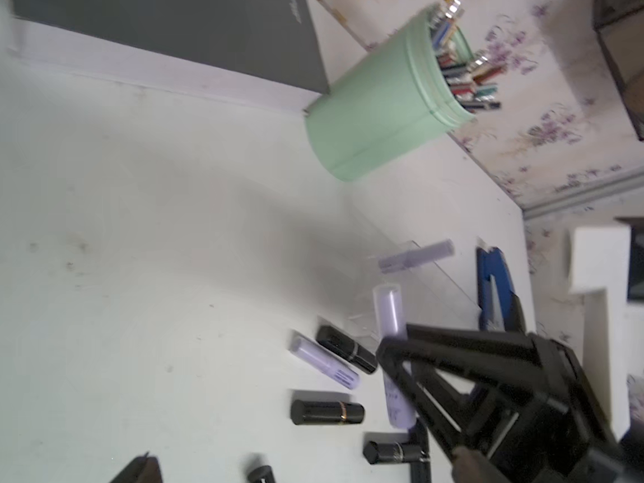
Position of the grey book w.r.t. the fingertips, camera axes x right, y up, z forward, in centimetres. -> (-10.4, 23.3, 19.9)
If the camera's axes are x right, y up, z forward, what are the coordinates of the lilac tube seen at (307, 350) relative to the camera, in centimetres? -> (-0.2, -7.9, 34.4)
